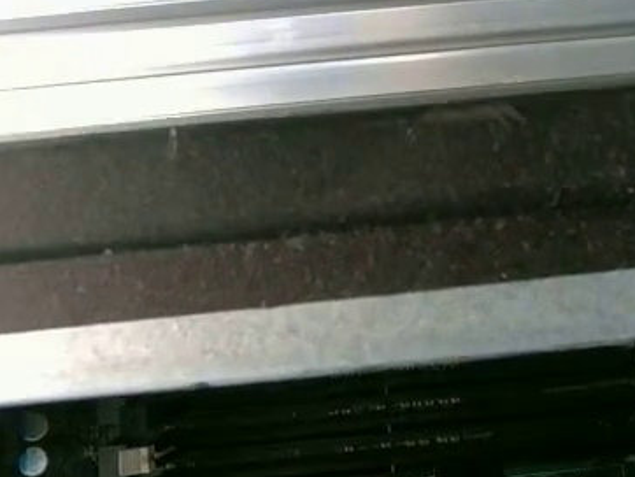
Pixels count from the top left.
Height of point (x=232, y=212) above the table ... 171 mm
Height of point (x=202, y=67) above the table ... 0 mm
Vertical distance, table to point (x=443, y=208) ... 171 mm
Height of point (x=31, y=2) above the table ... 0 mm
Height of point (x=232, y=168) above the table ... 171 mm
